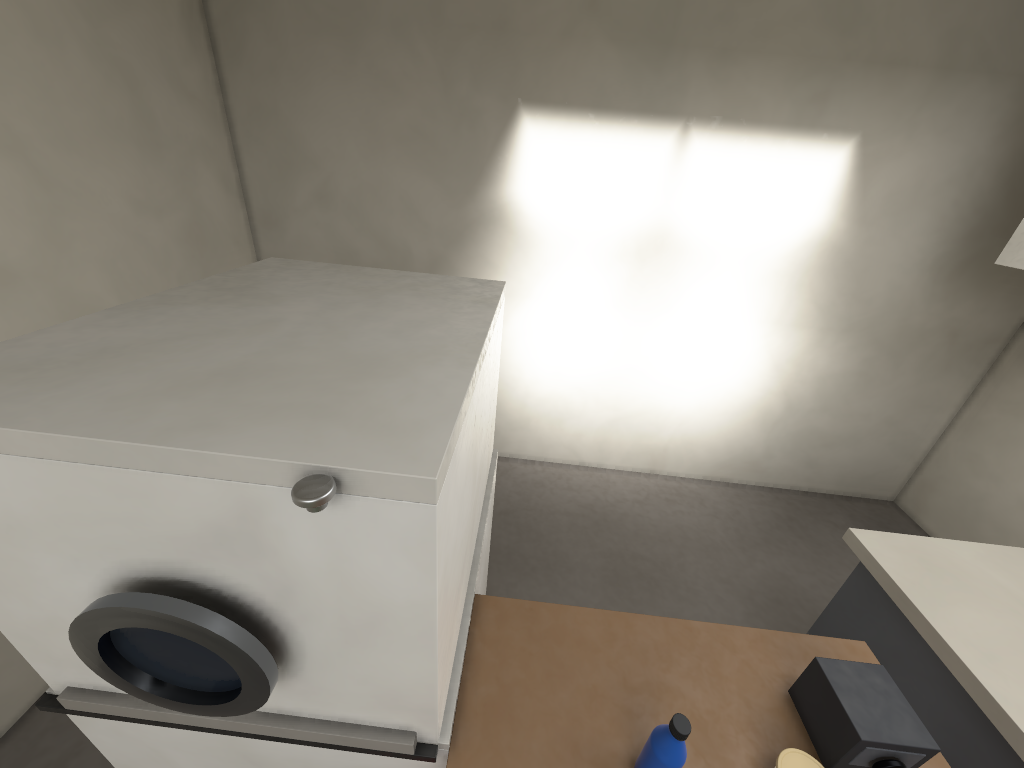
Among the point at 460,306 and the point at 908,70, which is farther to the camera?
the point at 908,70

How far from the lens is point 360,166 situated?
2.059 meters

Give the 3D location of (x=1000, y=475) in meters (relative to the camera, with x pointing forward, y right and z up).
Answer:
(2.210, 2.702, -0.506)

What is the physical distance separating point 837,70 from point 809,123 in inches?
7.93

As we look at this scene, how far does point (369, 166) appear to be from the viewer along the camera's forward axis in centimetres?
205.6

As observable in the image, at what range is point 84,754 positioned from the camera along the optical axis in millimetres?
1326

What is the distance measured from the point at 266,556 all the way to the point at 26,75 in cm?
179.6

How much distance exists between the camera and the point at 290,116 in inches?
77.85

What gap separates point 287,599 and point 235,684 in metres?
0.195

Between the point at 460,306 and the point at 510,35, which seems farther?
the point at 510,35

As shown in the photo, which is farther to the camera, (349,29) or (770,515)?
(770,515)

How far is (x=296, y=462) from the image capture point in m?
0.445

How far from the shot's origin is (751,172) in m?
1.948

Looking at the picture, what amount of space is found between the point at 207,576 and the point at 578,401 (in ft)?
7.347

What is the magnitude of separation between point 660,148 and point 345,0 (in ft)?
5.114

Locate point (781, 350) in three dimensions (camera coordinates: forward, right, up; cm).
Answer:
(235.7, 159.0, 19.8)

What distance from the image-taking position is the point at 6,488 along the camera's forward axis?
49.9 cm

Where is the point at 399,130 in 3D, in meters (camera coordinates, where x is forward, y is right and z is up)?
(1.972, -0.555, 1.252)

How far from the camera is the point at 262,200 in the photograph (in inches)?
85.52

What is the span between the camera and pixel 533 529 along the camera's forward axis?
2.318 metres

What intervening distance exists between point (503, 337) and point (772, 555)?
2.012 meters

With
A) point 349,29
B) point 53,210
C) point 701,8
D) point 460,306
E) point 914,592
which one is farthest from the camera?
point 349,29

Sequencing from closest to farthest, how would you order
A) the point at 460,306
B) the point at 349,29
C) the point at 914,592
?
1. the point at 460,306
2. the point at 914,592
3. the point at 349,29
